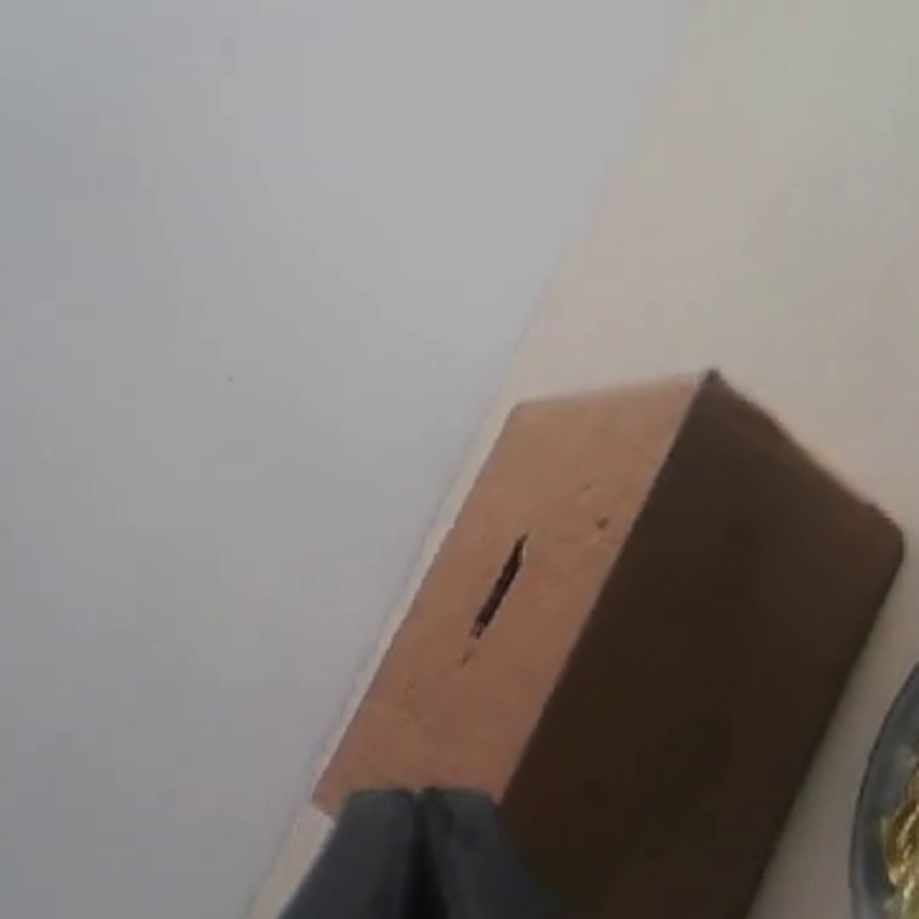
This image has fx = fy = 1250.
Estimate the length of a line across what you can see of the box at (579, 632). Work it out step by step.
Real span ≈ 16.3 cm
Endpoints: (435, 557), (813, 753)
Apparent span = √((813 − 435)² + (753 − 557)²) = 426 px
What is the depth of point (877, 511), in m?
0.448
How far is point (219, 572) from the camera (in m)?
0.746
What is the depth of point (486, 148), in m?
0.860
